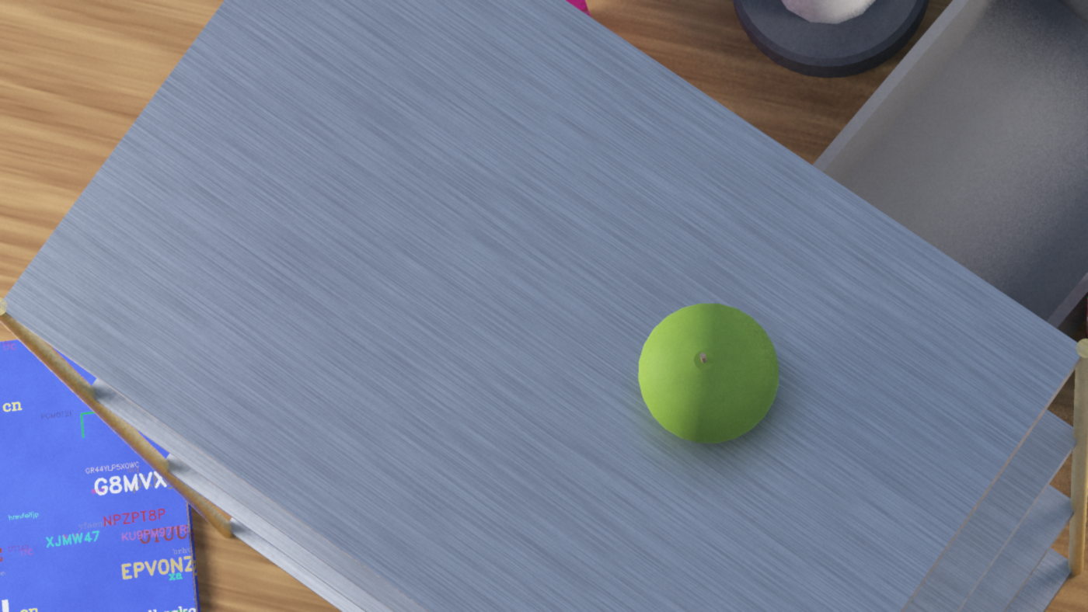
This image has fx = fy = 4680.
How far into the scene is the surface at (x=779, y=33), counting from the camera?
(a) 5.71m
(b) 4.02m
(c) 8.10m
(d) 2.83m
(d)

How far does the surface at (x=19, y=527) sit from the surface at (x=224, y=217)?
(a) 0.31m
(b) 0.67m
(b)

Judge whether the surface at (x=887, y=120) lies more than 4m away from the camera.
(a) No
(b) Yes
(a)

